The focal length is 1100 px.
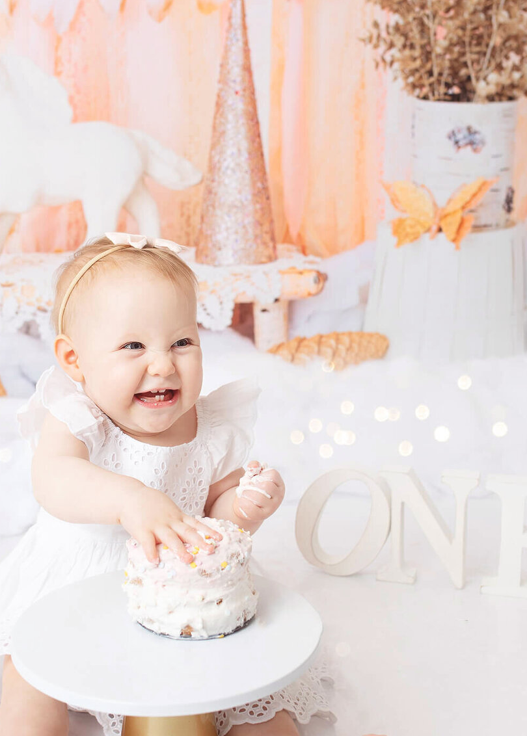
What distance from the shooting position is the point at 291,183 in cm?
276

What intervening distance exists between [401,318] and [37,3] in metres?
1.15

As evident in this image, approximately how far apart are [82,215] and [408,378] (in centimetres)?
89

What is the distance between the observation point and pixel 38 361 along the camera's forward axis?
8.94 ft

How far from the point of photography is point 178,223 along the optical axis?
2.74 metres

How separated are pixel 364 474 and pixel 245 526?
0.52m

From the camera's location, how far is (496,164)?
263cm

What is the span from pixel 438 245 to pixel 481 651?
116 cm

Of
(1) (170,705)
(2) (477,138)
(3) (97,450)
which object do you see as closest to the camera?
(1) (170,705)

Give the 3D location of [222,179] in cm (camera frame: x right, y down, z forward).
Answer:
(-10, -45, 263)

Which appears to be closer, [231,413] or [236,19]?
[231,413]

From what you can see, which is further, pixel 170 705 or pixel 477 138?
pixel 477 138

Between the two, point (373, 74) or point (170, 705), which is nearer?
point (170, 705)

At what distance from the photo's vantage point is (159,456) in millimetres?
1480

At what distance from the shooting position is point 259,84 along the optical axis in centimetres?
269

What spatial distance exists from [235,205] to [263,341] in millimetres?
344

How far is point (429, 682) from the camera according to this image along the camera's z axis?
1.61 meters

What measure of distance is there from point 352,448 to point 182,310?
116 centimetres

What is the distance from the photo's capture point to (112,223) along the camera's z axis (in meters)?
2.64

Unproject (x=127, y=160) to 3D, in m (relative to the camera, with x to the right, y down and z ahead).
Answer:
(-0.32, -0.49, 2.61)

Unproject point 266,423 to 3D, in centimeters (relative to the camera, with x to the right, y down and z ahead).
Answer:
(1, 13, 252)

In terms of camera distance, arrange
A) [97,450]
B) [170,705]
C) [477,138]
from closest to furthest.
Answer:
[170,705]
[97,450]
[477,138]

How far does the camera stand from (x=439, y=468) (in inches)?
96.9
